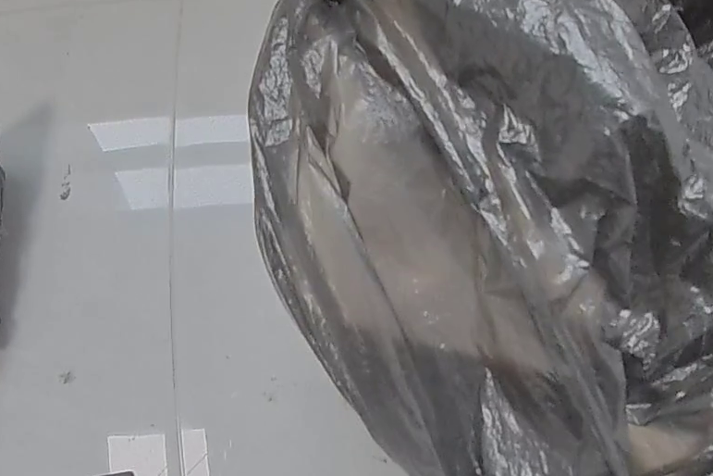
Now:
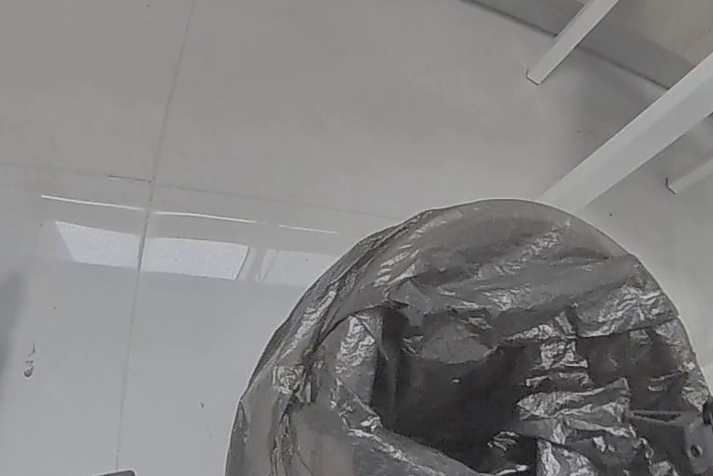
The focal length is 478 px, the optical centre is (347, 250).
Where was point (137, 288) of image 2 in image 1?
[176, 93]
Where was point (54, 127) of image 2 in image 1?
out of view
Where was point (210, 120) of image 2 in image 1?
out of view
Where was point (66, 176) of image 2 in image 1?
[89, 7]
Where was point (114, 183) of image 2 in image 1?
[140, 3]
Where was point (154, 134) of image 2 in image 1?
out of view
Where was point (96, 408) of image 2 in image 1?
[142, 219]
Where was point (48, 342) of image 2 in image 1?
[84, 160]
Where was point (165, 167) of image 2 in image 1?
out of view
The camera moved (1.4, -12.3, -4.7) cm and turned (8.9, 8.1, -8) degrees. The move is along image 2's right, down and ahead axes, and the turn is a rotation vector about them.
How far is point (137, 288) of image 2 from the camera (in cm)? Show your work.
Same point in image 1: (176, 93)
Lens distortion: too large to triangulate
Depth ~ 39.6 cm
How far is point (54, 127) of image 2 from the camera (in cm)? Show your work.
Same point in image 1: out of view, so can't triangulate
Depth ~ 42.3 cm
